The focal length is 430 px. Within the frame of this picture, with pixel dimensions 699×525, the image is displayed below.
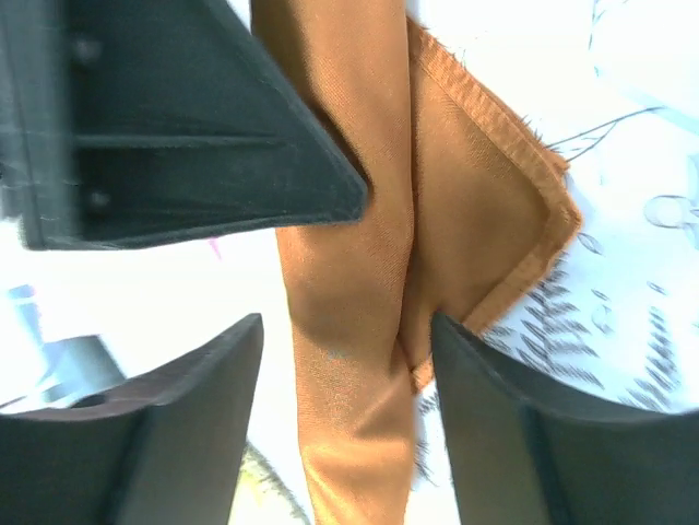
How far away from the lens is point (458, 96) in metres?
0.122

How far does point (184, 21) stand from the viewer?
9.1 cm

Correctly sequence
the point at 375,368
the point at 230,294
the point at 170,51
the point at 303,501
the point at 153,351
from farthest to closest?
1. the point at 153,351
2. the point at 303,501
3. the point at 230,294
4. the point at 375,368
5. the point at 170,51

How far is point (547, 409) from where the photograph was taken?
0.221 feet

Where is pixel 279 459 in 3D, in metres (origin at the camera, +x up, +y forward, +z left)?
(-0.123, 0.272, 0.045)

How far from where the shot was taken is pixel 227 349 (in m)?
0.108

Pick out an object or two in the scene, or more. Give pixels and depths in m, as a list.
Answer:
- roll [350,284]: 0.140 m

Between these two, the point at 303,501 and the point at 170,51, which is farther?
the point at 303,501

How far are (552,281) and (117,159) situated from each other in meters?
0.119

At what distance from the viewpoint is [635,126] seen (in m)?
0.101

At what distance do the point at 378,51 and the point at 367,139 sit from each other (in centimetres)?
2.3

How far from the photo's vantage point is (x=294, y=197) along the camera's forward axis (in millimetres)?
117

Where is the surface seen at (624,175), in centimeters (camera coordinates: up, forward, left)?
(2.3, 10.5, -6.8)

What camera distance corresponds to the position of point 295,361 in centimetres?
16.4

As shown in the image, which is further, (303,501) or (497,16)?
(303,501)

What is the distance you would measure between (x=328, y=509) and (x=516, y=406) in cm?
13.5

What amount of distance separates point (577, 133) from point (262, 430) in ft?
0.798

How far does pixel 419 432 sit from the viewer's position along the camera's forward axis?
18.2 centimetres
